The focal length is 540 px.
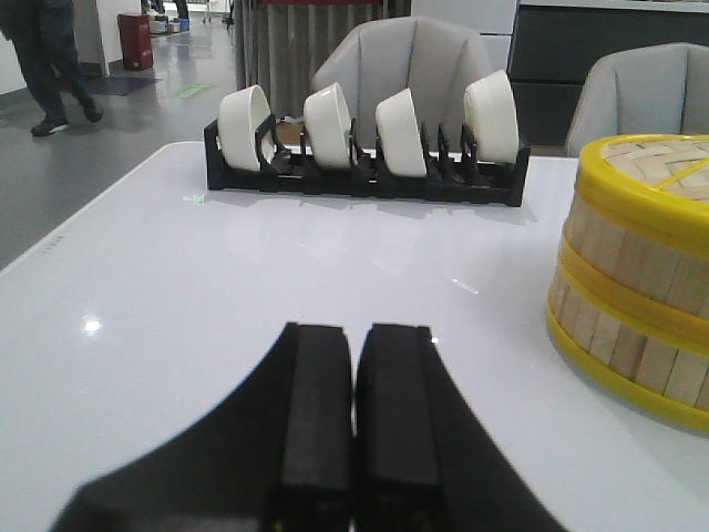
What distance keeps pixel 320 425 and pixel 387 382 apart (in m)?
0.015

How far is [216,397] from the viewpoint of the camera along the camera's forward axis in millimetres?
361

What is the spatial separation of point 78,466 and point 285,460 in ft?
0.951

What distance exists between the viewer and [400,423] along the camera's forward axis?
84 millimetres

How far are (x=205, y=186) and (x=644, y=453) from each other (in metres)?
0.573

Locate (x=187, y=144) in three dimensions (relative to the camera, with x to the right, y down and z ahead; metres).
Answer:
(-0.273, -0.157, 0.886)

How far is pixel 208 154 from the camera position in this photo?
2.287 feet

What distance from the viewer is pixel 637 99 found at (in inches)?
41.36

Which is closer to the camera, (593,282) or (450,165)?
(593,282)

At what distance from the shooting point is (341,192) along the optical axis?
70.6 cm

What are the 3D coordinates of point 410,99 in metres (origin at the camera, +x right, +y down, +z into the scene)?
(0.069, -0.178, 0.680)

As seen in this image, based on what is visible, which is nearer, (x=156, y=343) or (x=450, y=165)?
(x=156, y=343)

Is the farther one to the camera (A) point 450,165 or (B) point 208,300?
(A) point 450,165

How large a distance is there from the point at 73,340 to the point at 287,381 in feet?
1.241

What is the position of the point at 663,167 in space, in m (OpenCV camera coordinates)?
(0.203, -0.049, 0.362)

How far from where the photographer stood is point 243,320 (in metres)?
0.442

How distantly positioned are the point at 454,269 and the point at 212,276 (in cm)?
23.5

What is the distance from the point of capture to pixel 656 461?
329 millimetres

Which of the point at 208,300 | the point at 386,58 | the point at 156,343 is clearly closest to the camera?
the point at 156,343

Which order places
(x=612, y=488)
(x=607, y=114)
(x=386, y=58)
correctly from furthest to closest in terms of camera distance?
(x=386, y=58) > (x=607, y=114) > (x=612, y=488)

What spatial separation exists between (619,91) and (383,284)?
79.3 centimetres

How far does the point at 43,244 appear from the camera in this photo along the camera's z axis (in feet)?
1.799

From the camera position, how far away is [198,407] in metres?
0.352
